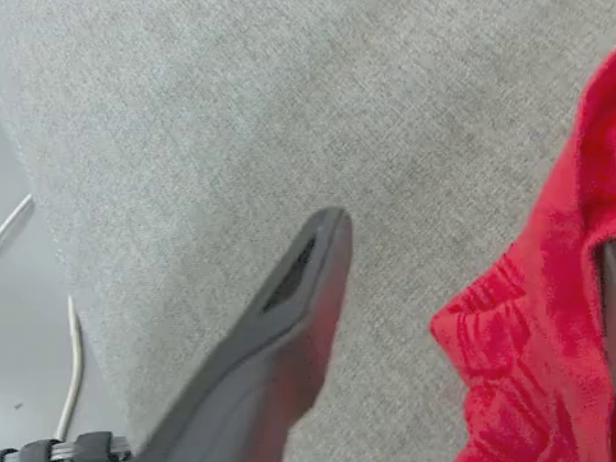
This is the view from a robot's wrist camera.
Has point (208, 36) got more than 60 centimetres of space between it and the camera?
Nope.

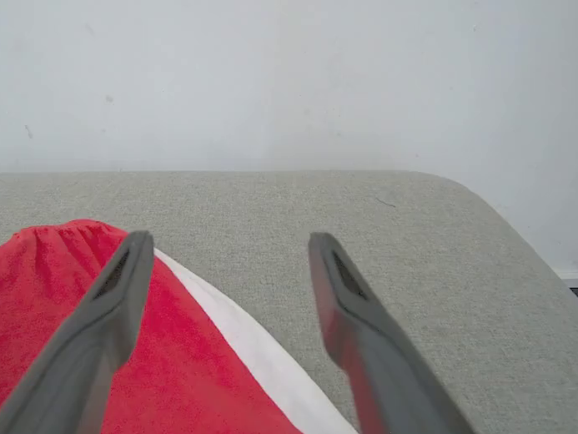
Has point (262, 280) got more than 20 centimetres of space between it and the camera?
Yep.

